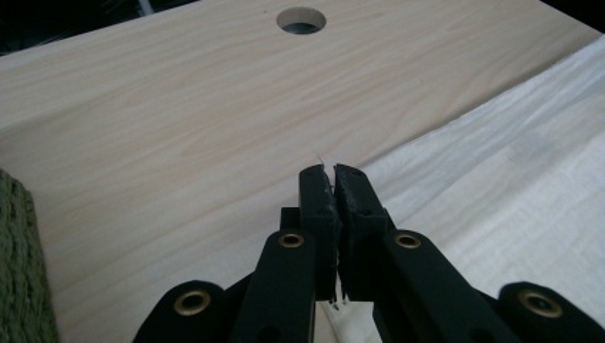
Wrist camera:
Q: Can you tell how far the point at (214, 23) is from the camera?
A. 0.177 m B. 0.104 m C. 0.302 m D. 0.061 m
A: C
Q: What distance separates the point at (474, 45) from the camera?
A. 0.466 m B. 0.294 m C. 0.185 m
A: B
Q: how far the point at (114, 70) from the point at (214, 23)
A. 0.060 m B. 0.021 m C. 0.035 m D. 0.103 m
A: D
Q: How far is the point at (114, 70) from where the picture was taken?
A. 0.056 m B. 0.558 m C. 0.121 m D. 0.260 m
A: D
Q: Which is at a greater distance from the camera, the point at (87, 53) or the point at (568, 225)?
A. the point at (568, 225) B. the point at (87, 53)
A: B
